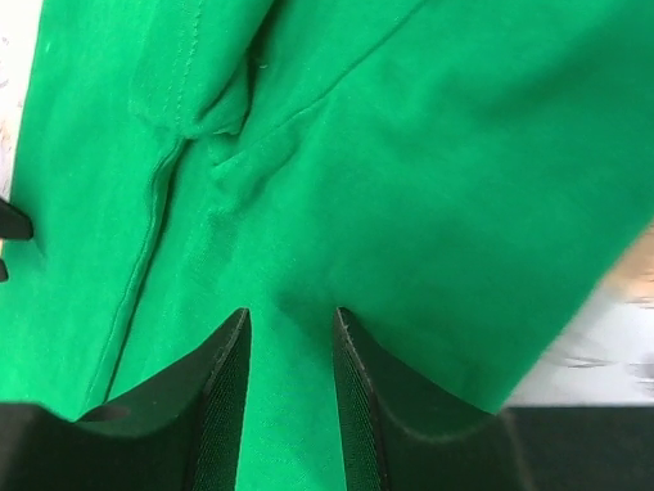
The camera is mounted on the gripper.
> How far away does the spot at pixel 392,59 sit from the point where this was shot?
12.9 cm
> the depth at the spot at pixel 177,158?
17.9 cm
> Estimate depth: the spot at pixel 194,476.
6.8 cm
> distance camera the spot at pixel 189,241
18.0 cm
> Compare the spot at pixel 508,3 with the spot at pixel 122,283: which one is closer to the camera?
The spot at pixel 508,3
